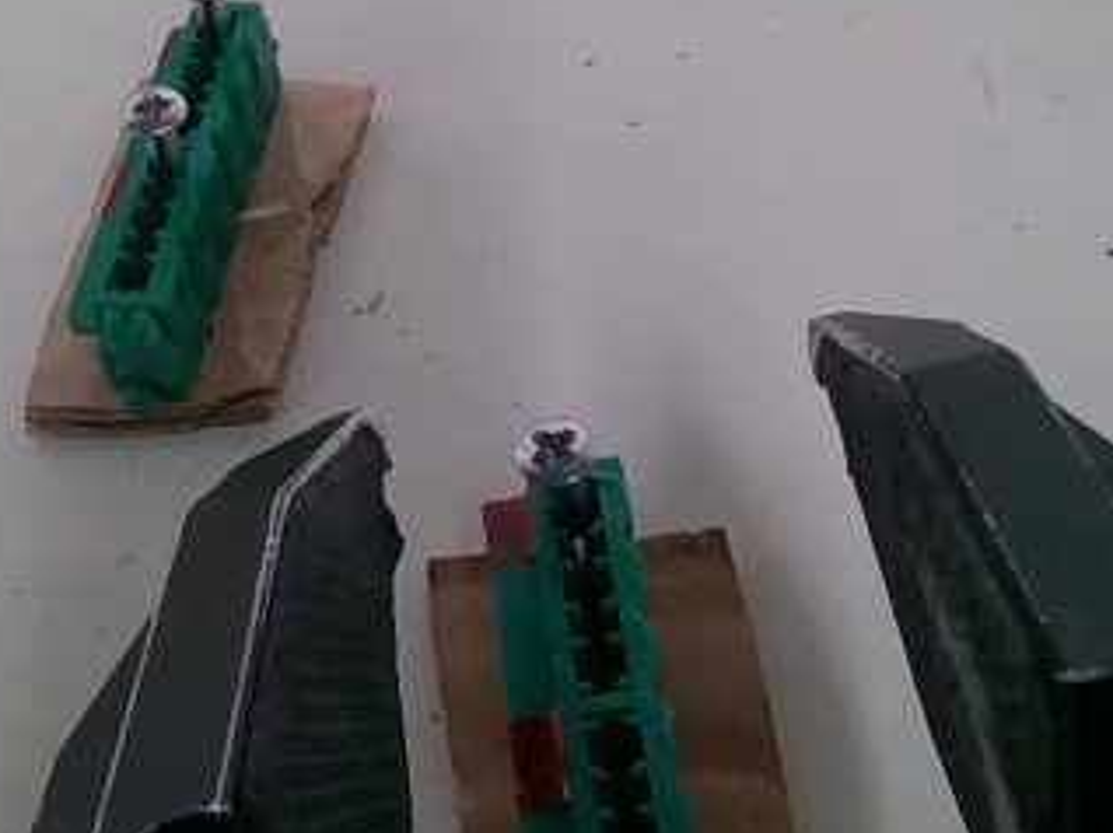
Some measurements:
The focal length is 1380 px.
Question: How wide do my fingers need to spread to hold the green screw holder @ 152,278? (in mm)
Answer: The green screw holder @ 152,278: about 12 mm.

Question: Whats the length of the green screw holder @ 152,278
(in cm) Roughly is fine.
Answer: My estimate is 4 cm.

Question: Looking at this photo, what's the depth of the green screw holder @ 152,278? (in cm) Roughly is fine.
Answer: The camera is 12 cm from the green screw holder @ 152,278.

